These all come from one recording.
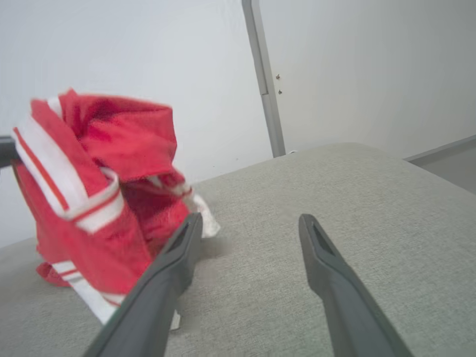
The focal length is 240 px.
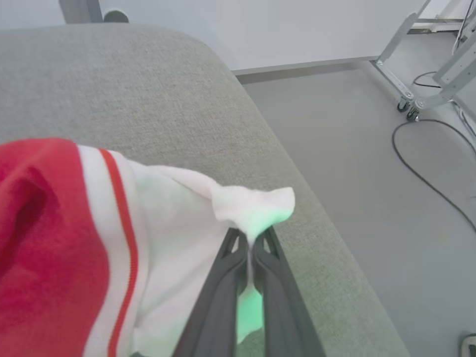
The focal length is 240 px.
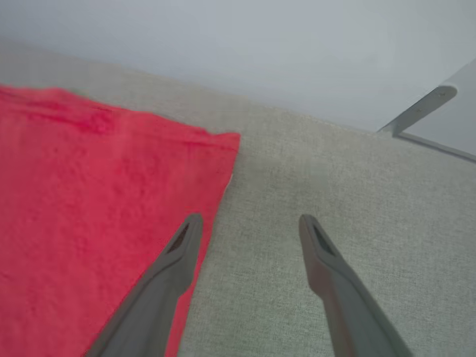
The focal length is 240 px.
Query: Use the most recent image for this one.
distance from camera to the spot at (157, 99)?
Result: 22.3 centimeters
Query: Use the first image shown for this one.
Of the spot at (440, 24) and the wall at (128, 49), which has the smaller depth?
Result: the wall at (128, 49)
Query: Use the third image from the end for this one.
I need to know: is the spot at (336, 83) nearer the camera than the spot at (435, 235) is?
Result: no
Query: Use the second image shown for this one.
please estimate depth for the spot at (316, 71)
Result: 96.1 centimeters
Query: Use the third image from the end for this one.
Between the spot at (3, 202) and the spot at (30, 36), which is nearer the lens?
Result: the spot at (30, 36)
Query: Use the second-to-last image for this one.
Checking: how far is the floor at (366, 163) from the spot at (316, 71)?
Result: 44.8 centimeters
